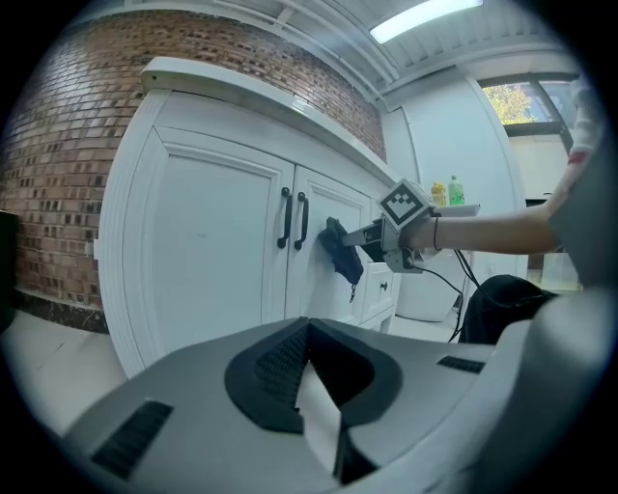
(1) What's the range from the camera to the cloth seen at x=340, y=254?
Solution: about 33.1 centimetres
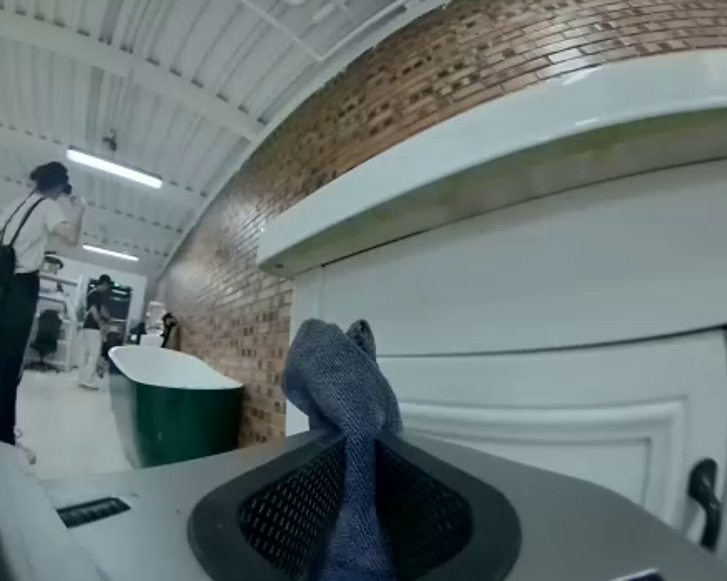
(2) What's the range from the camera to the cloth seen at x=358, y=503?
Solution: about 6.9 centimetres
